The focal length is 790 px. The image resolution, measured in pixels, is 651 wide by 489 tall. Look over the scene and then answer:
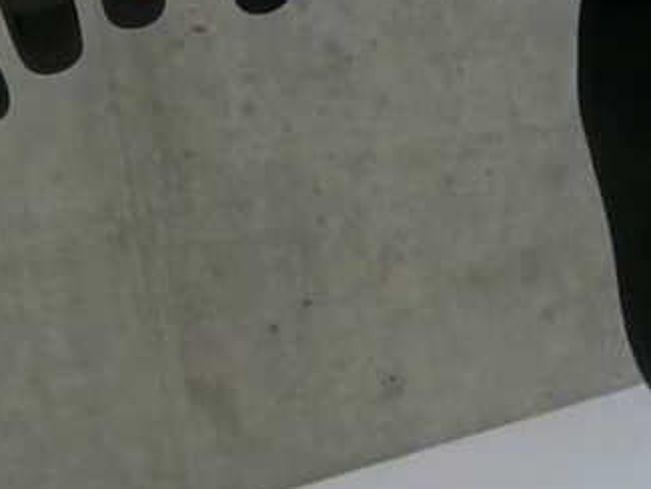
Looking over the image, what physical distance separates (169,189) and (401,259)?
0.239 metres

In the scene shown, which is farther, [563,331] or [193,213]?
[563,331]

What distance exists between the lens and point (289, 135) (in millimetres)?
734

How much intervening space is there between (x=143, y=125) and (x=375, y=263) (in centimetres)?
25.5

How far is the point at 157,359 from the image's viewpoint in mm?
675

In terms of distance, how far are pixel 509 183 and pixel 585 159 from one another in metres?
0.107

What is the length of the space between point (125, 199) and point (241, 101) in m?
0.139

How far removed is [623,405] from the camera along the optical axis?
0.822 metres

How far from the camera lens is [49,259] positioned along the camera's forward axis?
640mm

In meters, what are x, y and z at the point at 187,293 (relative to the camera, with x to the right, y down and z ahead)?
(-0.122, 0.044, 0.689)

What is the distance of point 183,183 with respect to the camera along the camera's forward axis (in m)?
0.691

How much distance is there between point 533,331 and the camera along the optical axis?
84.4cm

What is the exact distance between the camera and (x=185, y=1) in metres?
0.697

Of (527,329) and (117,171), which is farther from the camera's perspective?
(527,329)

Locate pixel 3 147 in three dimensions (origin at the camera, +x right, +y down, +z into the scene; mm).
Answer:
(-261, -79, 628)

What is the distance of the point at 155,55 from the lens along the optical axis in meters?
0.684

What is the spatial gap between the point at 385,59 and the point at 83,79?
290 millimetres

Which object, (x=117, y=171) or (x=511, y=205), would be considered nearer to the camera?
(x=117, y=171)

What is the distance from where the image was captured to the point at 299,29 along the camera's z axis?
2.435 ft

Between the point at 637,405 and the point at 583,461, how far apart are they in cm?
17.3

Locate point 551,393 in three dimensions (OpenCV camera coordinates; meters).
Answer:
(0.243, 0.162, 0.852)
